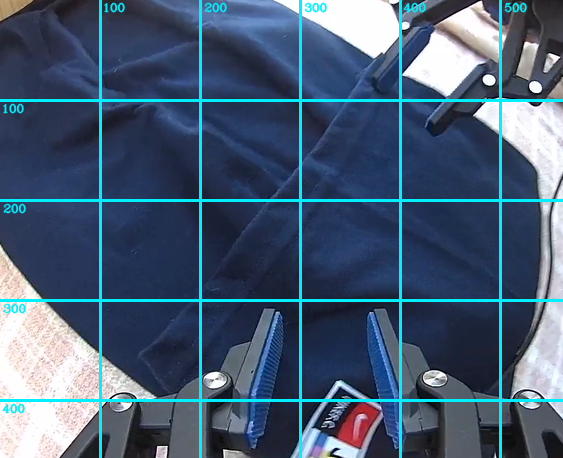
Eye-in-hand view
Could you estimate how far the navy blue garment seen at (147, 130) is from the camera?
I'd estimate 16.9cm.
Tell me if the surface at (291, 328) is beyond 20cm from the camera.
No
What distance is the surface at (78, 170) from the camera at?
About 15.7cm.
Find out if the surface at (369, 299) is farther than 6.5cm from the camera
Yes
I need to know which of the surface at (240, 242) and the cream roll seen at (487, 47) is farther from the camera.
The farther one is the cream roll seen at (487, 47).
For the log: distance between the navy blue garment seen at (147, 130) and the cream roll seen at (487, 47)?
38.9cm or so.
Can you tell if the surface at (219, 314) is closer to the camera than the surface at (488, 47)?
Yes
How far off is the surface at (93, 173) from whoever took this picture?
Approximately 15.8cm.
